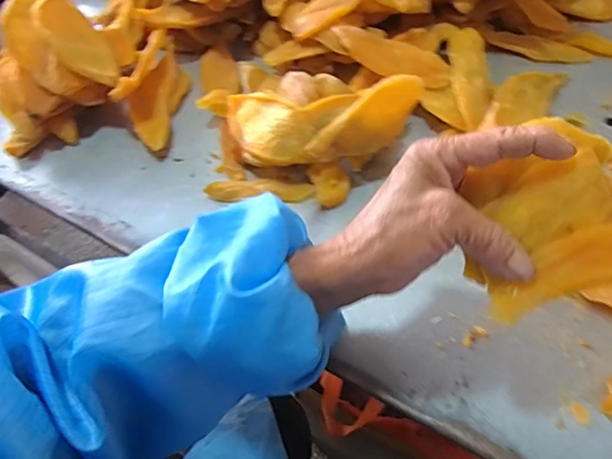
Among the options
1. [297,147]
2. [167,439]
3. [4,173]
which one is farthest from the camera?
[4,173]

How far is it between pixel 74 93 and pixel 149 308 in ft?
1.034

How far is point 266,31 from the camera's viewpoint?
1.903 feet

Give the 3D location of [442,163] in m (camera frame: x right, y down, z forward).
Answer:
(0.076, -0.037, 0.257)

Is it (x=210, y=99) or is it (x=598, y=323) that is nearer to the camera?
(x=598, y=323)

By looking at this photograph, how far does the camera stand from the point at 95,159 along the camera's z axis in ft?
1.595

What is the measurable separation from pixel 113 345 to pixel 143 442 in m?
0.099

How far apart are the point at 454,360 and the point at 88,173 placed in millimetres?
373

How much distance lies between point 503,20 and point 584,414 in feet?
1.611

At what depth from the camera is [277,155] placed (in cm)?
42.1

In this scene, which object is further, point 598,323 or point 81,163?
point 81,163

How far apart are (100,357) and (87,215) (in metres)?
0.214

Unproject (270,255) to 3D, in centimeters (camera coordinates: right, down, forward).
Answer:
(-1.9, 1.4, 25.6)

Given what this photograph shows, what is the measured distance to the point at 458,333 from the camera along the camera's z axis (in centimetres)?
33.6

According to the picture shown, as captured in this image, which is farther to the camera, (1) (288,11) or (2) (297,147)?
(1) (288,11)

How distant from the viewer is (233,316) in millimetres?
242

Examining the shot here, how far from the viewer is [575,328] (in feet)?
1.091

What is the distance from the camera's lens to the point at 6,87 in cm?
48.6

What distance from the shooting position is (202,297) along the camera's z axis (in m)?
0.254

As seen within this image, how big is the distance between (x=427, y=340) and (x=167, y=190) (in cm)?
26.9

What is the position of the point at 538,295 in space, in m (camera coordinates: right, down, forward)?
(0.129, 0.037, 0.254)

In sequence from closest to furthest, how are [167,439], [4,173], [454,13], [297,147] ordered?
[167,439]
[297,147]
[4,173]
[454,13]

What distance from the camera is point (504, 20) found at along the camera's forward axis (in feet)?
1.929
